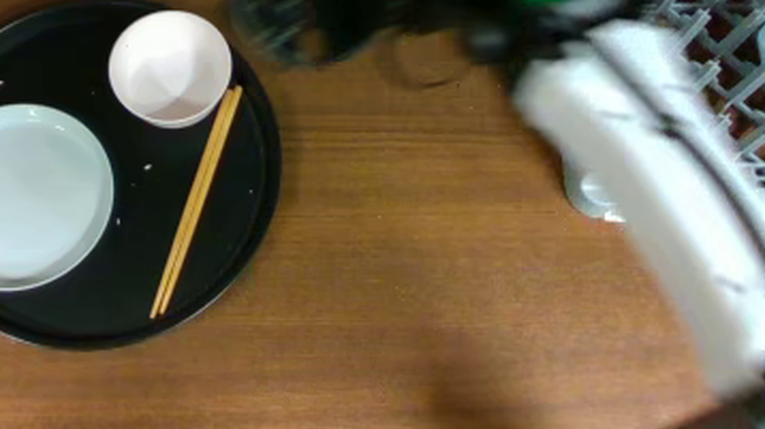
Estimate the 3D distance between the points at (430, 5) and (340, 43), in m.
0.068
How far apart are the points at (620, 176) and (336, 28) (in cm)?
21.3
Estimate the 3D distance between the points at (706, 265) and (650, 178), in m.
0.045
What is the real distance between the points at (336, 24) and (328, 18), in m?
0.008
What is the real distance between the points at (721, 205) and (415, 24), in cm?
22.5
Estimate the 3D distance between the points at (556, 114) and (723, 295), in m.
0.117
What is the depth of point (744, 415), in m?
0.404
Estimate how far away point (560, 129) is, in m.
0.503
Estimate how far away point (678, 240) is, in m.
0.446
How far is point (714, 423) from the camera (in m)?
0.431
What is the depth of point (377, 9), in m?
0.620
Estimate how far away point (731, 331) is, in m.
0.425
